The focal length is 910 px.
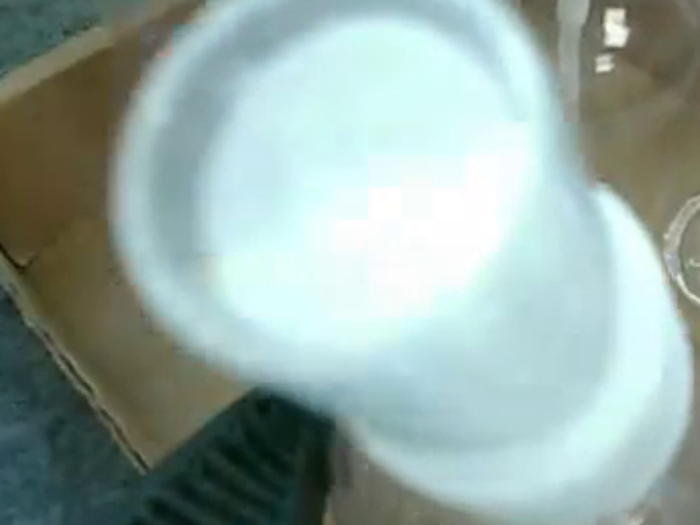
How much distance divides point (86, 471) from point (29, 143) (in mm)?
65

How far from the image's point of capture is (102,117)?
0.199 meters

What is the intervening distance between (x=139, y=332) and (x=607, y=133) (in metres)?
0.111

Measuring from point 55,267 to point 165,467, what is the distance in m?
0.121

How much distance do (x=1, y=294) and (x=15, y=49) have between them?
7.2cm

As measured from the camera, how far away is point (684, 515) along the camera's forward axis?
95mm

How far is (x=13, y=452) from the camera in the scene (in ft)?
0.624

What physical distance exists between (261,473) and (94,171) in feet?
0.403

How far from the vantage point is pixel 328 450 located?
110mm

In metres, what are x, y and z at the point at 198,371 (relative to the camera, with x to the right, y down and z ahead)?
(-0.031, 0.022, 0.196)

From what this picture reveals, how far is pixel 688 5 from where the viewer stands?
0.390 ft

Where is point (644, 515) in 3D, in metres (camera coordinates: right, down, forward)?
(0.031, 0.026, 0.096)

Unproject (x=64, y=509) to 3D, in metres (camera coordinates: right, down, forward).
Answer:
(-0.053, 0.046, 0.184)

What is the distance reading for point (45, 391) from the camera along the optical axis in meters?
0.196

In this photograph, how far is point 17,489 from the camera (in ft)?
0.612

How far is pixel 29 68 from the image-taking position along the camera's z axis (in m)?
0.187

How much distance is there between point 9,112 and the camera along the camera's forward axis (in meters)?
0.184
